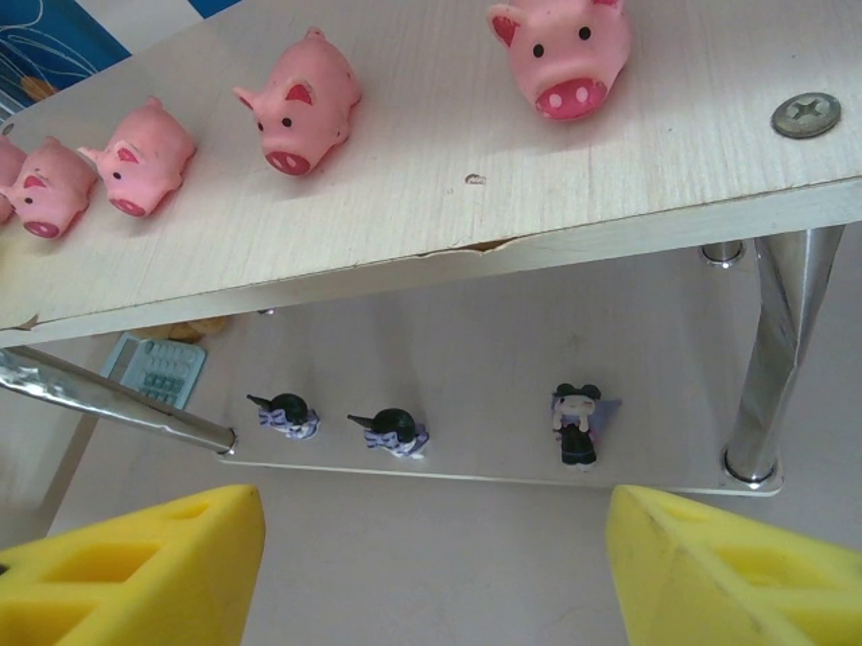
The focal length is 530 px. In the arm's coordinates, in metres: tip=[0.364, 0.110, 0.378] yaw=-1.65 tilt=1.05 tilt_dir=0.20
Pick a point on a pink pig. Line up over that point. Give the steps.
Pink pig: pixel (310, 94)
Going straight down, the gripper lands at: (470, 526)
Gap right in the picture ≈ -0.041 m
Gap up in the picture ≈ 0.128 m
Picture right, in the arm's axes = (cos(yaw), sin(yaw)) = (cos(-1.65), sin(-1.65)) = (-0.079, -0.997)
Picture up, in the arm's axes = (-sin(yaw), cos(yaw)) = (0.997, -0.079)
Move = gap right * picture right + gap up * picture up = -0.041 * (-0.079, -0.997) + 0.128 * (0.997, -0.079) = (0.131, 0.031) m
Target = tip + move = (0.364, 0.110) + (0.131, 0.031) = (0.495, 0.141) m
Distance to move = sqrt(0.131^2 + 0.031^2) = 0.135 m
Lined up before moving (within 0.02 m)? 0.135 >= 0.02, so no
